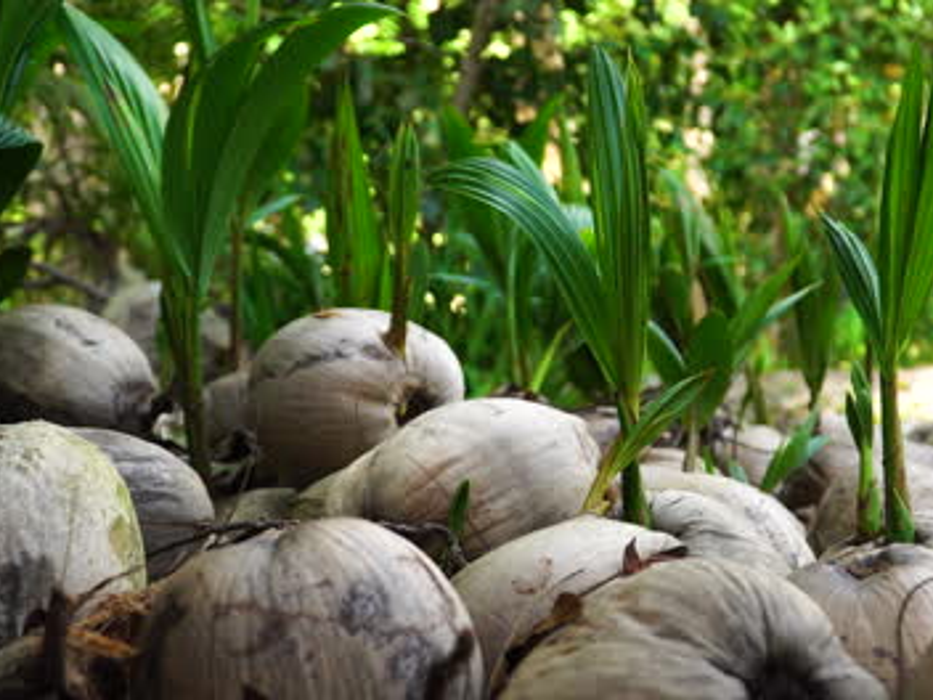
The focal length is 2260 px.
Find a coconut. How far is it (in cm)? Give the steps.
Position in the image: (478, 454)
Edge pixels: (298, 497), (597, 454)
Apparent span = √((597 - 298)² + (497 - 454)²) = 302 px
True span ≈ 24.9 cm
Depth = focal length × true span / apparent span = 2260 × 24.9 / 302 = 186.3 cm
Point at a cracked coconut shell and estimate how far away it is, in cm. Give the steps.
Position in the image: (343, 391)
Edge pixels: (255, 428), (446, 343)
Apparent span = √((446 - 255)² + (428 - 343)²) = 209 px
True span ≈ 19.7 cm
Depth = focal length × true span / apparent span = 2260 × 19.7 / 209 = 213.0 cm
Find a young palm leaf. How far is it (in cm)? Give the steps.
Position in the image: (902, 255)
Edge pixels: (886, 531), (918, 64)
Apparent span = √((918 - 886)² + (531 - 64)²) = 468 px
True span ≈ 39.3 cm
Depth = focal length × true span / apparent span = 2260 × 39.3 / 468 = 189.8 cm
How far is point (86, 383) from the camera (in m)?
2.193
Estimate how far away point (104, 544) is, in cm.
170.9
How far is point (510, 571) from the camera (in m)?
1.682
